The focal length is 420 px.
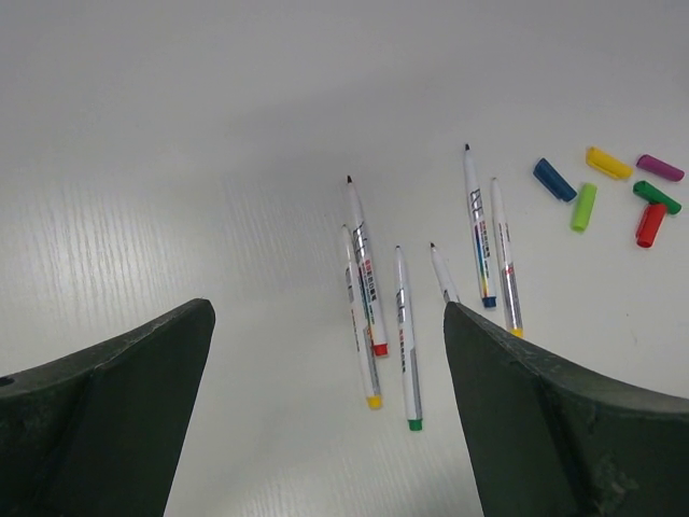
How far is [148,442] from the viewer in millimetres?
103

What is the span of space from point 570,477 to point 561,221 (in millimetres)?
324

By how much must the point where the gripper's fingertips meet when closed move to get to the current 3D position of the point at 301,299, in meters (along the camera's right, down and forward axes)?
(-0.030, 0.008, 0.145)

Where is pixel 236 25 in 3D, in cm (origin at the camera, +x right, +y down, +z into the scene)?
(-8.6, -18.8, 33.3)

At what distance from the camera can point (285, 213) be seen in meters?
0.31

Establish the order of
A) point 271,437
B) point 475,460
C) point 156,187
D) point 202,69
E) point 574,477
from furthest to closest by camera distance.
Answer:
point 202,69, point 156,187, point 271,437, point 475,460, point 574,477

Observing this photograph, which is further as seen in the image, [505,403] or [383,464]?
[383,464]

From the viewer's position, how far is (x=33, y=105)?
0.952 ft

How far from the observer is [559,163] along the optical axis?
362mm

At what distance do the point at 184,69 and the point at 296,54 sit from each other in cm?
8.8

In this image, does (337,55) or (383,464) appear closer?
(383,464)

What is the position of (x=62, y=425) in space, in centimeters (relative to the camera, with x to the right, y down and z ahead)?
(-4.9, 2.8, 7.2)

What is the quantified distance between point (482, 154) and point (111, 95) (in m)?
0.29

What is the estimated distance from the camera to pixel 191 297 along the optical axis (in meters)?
0.28

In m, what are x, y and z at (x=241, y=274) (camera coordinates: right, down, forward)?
(-0.070, 0.009, 0.291)

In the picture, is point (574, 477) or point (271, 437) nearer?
point (574, 477)

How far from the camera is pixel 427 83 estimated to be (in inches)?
13.97

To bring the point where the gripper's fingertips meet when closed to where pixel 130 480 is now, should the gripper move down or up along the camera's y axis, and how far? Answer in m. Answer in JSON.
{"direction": "down", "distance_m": 0.031}

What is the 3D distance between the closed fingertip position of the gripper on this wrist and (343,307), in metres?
0.15

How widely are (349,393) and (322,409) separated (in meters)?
0.02

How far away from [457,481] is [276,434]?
12.8cm

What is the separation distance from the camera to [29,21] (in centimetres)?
30.3

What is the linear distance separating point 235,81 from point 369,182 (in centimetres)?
12.9

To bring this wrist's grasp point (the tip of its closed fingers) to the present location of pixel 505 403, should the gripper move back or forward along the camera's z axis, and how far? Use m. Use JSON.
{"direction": "back", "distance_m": 0.056}

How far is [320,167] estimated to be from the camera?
1.049ft

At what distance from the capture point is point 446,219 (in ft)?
1.08

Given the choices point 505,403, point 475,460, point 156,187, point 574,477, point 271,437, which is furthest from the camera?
point 156,187
